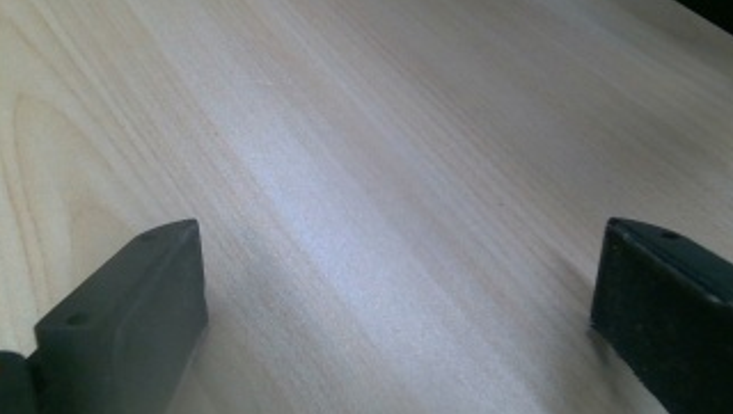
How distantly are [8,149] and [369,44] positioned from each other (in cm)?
9.8

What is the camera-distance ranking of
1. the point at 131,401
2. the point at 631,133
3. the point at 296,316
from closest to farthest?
the point at 131,401, the point at 296,316, the point at 631,133

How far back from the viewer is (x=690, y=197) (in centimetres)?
11.6

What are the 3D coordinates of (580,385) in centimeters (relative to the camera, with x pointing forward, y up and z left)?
(9.5, -3.4, -4.1)

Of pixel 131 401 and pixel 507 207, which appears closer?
pixel 131 401

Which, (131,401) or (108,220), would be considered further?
(108,220)

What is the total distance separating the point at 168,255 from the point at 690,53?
0.145 metres

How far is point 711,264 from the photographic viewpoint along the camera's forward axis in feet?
0.236

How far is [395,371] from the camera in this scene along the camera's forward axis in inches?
3.78

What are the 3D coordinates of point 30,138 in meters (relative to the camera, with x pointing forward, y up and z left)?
(0.125, 0.018, 0.086)

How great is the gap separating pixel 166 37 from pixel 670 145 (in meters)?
0.138

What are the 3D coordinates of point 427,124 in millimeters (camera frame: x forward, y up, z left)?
(127, 21, -15)

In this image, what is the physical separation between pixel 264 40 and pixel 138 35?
1.47 inches

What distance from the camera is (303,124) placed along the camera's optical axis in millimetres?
127

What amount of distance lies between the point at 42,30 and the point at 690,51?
186 millimetres

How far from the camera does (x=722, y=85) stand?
5.25 inches

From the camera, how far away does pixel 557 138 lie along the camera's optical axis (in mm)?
125

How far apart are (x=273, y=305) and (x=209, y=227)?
24 millimetres

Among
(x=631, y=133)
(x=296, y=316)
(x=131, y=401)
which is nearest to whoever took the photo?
(x=131, y=401)

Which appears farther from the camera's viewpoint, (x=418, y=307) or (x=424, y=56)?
(x=424, y=56)

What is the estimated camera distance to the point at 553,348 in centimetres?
9.8

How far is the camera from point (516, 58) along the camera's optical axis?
13.9 centimetres

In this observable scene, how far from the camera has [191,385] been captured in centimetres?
9.5
